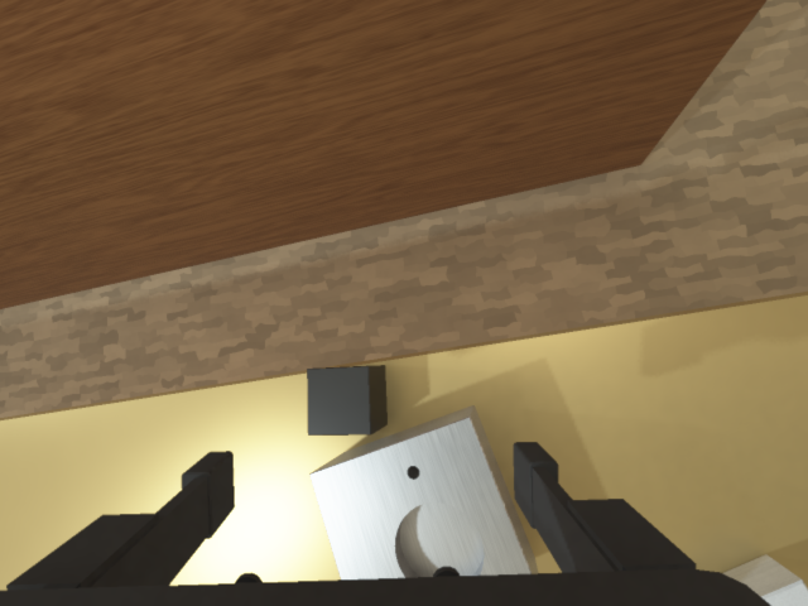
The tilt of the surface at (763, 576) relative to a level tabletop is 90 degrees.
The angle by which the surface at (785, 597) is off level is 2 degrees.
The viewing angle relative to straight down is 14 degrees.
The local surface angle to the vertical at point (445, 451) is 90 degrees.
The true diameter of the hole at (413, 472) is 0.6 centimeters.
